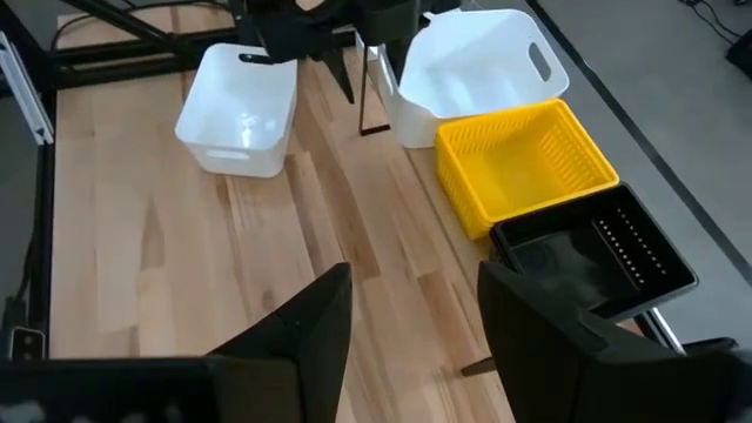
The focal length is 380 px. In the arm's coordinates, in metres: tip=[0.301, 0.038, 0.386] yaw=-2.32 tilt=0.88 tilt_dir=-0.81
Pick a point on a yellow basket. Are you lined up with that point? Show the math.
Yellow basket: at (521, 159)
Where the gripper would land, going straight down: (371, 394)
Error right in the picture ≈ 0.162 m
Error up in the picture ≈ 0.235 m
Picture right, in the arm's axes = (cos(yaw), sin(yaw)) = (cos(-2.32), sin(-2.32)) = (-0.681, -0.732)
Picture up, in the arm's axes = (-sin(yaw), cos(yaw)) = (0.732, -0.681)
Move = error right * picture right + error up * picture up = 0.162 * (-0.681, -0.732) + 0.235 * (0.732, -0.681) = (0.062, -0.279) m
Goal = tip + move = (0.301, 0.038) + (0.062, -0.279) = (0.363, -0.241) m
Length of the move = sqrt(0.062^2 + (-0.279)^2) = 0.286 m
Lined up (within 0.02 m)? 0.286 >= 0.02, so no
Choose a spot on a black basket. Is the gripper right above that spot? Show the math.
Black basket: at (589, 246)
Where the gripper would land, going straight down: (371, 394)
Error right in the picture ≈ 0.216 m
Error up in the picture ≈ 0.127 m
Picture right, in the arm's axes = (cos(yaw), sin(yaw)) = (cos(-2.32), sin(-2.32)) = (-0.681, -0.732)
Picture up, in the arm's axes = (-sin(yaw), cos(yaw)) = (0.732, -0.681)
Move = error right * picture right + error up * picture up = 0.216 * (-0.681, -0.732) + 0.127 * (0.732, -0.681) = (-0.054, -0.245) m
Goal = tip + move = (0.301, 0.038) + (-0.054, -0.245) = (0.247, -0.207) m
Length of the move = sqrt((-0.054)^2 + (-0.245)^2) = 0.251 m
Lined up (within 0.02 m)? 0.251 >= 0.02, so no
